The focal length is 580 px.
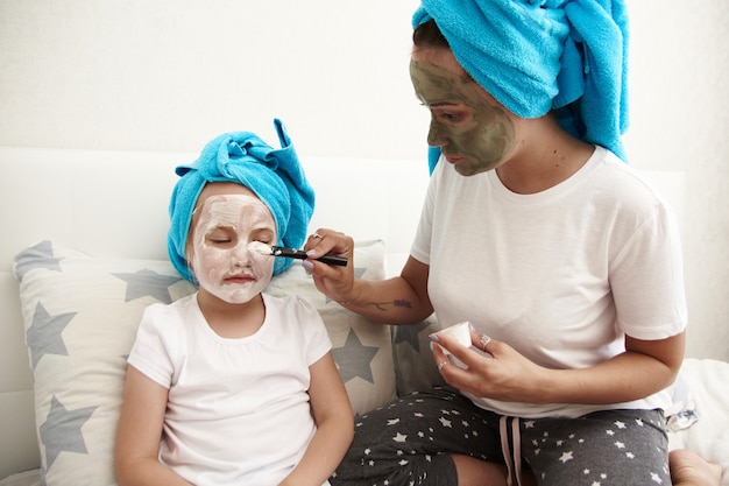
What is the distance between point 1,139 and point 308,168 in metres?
0.65

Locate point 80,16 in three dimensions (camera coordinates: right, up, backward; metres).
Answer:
(-0.60, 0.48, -1.23)

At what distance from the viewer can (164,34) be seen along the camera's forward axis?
4.22ft

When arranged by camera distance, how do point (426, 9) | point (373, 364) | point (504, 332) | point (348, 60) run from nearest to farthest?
point (426, 9) < point (504, 332) < point (373, 364) < point (348, 60)

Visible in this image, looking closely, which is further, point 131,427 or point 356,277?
point 356,277

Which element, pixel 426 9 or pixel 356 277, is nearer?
pixel 426 9

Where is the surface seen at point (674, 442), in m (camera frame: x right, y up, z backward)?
(0.65, -0.42, -1.21)

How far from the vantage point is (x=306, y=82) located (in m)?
1.43

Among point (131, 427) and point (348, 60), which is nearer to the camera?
point (131, 427)

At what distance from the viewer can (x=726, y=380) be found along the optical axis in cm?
148

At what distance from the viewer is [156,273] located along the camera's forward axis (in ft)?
3.81

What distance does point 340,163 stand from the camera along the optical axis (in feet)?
4.55

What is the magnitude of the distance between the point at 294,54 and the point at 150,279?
0.64 metres

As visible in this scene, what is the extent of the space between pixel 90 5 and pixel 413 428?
3.60ft

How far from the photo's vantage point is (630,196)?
915 mm

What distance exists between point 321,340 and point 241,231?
0.26 metres

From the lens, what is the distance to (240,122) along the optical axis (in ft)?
4.52

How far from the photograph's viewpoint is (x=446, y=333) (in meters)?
0.91

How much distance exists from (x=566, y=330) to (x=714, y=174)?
4.48 ft

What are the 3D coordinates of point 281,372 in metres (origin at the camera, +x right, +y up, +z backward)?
(-0.15, -0.23, -1.01)

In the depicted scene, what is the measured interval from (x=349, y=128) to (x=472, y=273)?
61cm

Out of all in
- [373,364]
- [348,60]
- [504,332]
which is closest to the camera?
[504,332]

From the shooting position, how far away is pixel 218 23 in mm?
1325
